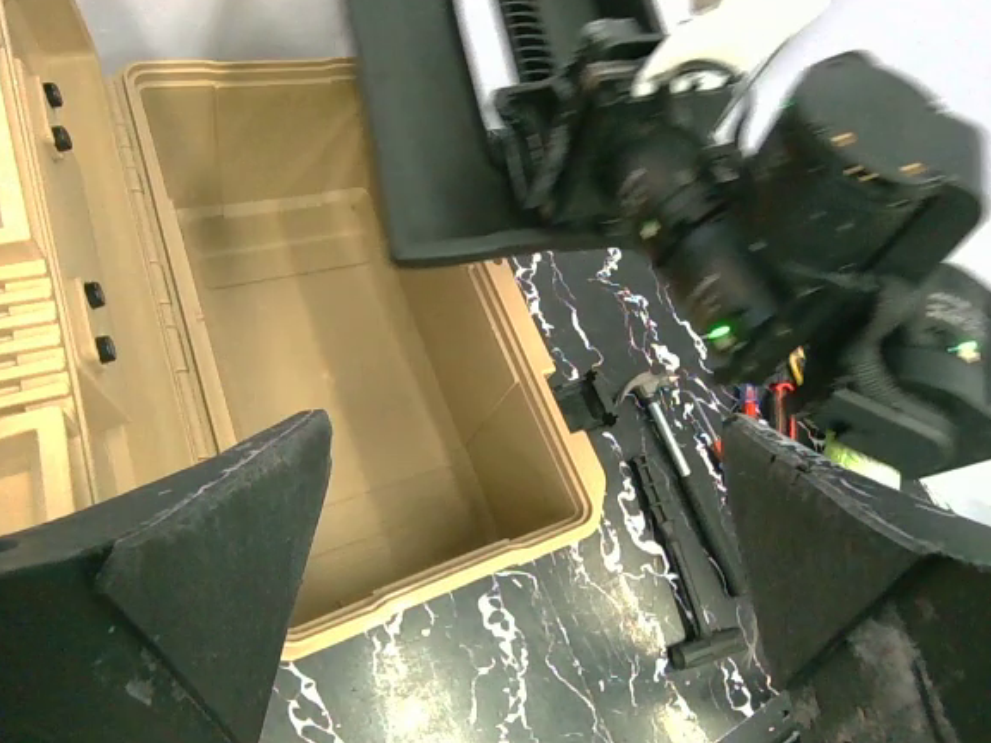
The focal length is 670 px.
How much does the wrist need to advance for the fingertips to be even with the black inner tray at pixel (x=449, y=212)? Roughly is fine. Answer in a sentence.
The approach-axis offset between the TCP and the black inner tray at pixel (x=449, y=212) is 9in.

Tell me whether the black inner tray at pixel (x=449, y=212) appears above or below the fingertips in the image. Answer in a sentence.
The black inner tray at pixel (x=449, y=212) appears above the fingertips in the image.

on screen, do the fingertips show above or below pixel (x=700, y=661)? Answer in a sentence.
The fingertips appear above pixel (x=700, y=661) in the image.

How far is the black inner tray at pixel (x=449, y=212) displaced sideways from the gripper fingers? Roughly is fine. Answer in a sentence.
Measured left/right from the fingertips, the black inner tray at pixel (x=449, y=212) sits 2in to the left.

